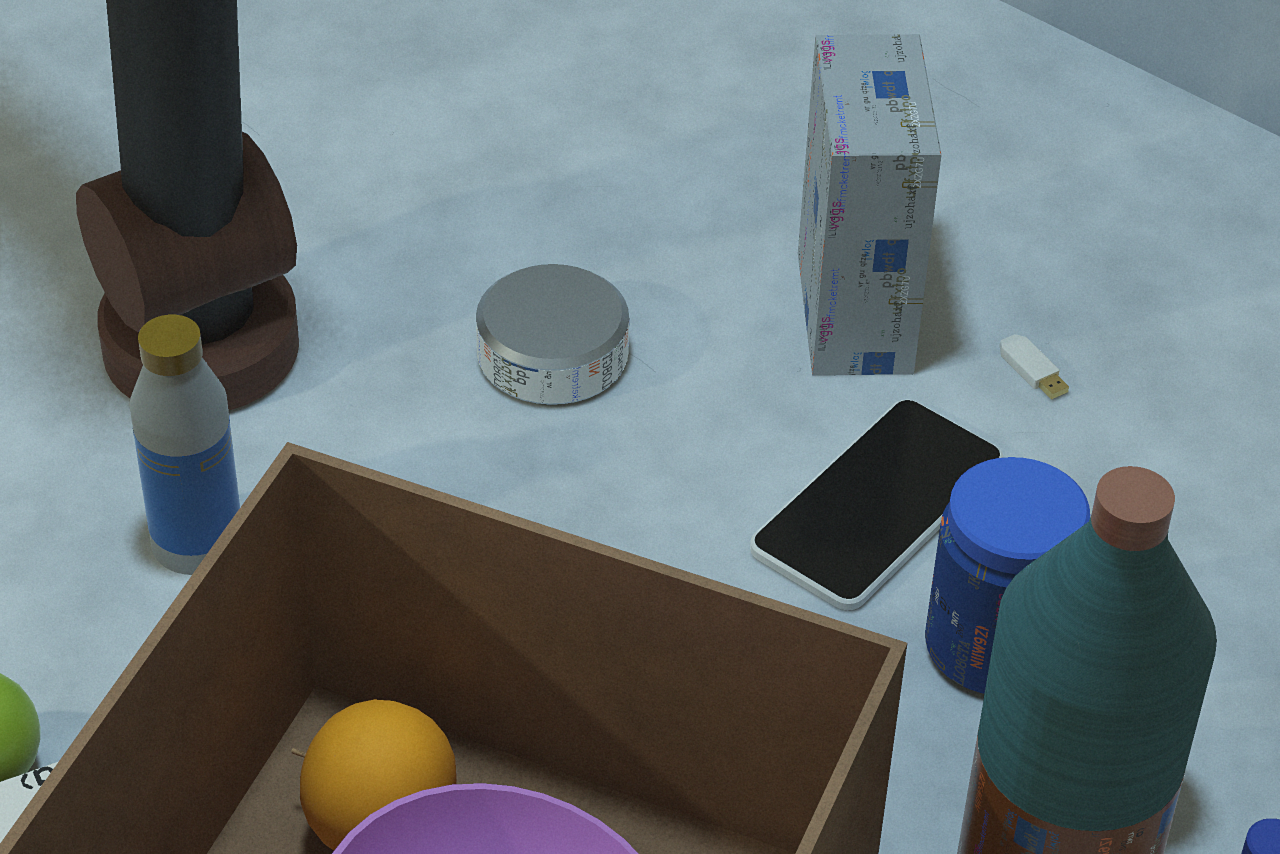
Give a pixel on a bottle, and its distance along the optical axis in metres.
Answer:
[1092, 687], 1.089 metres

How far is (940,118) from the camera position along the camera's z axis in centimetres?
171.7

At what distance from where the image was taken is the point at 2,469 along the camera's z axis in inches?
58.71

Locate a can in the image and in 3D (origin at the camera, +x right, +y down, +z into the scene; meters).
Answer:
(552,334), at (-0.048, -0.051, 1.523)

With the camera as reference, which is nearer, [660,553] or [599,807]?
[599,807]

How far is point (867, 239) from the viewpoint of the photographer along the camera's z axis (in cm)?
148.3

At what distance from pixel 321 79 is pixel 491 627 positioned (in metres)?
0.550

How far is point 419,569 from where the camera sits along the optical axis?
1.289 meters

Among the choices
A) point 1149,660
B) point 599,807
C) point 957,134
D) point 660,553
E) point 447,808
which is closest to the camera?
point 1149,660

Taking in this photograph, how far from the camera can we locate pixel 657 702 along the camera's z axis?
4.215 feet

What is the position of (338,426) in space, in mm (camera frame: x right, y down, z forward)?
(-165, 0, 1519)

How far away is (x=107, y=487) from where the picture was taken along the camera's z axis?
148.3 cm

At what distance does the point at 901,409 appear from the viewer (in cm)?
152.6

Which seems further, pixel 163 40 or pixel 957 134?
pixel 957 134

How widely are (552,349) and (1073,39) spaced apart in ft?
1.526

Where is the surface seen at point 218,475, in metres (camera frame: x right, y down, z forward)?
(-0.212, 0.024, 1.400)

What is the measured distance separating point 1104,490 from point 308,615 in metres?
0.446

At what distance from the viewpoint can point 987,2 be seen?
5.913 feet

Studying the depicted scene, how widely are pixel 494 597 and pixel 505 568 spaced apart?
0.023 m
